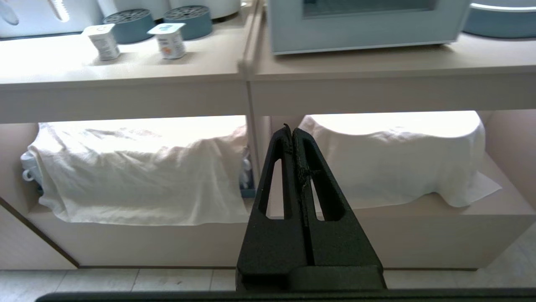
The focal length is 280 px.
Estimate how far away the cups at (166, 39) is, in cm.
56.8
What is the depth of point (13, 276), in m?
1.206
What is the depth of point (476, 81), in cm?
53.0
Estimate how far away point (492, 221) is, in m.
0.869
